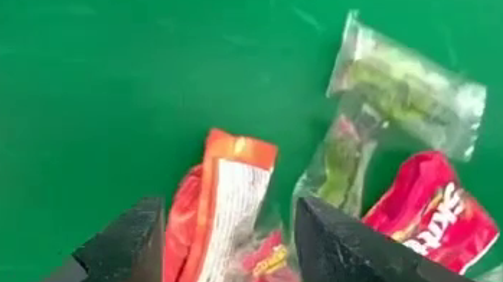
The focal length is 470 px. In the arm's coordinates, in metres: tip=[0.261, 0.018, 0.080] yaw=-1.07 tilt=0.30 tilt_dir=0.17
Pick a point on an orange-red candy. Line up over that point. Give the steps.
Orange-red candy: at (212, 232)
Going straight down, the gripper lands at: (204, 173)
Offset right in the picture ≈ 0.002 m
Offset up in the picture ≈ -0.023 m
Picture right, in the arm's axes = (cos(yaw), sin(yaw)) = (cos(-1.07), sin(-1.07)) = (0.480, -0.877)
Picture up, in the arm's axes = (-sin(yaw), cos(yaw)) = (0.877, 0.480)
Move = offset right × picture right + offset up × picture up = 0.002 × (0.480, -0.877) + (-0.023) × (0.877, 0.480) = (-0.019, -0.013) m
Target = tip + move = (0.261, 0.018) + (-0.019, -0.013) = (0.242, 0.005) m
Distance to move = √((-0.019)² + (-0.013)²) = 0.023 m
Already lined up (within 0.02 m)? 0.023 ≥ 0.02, so no
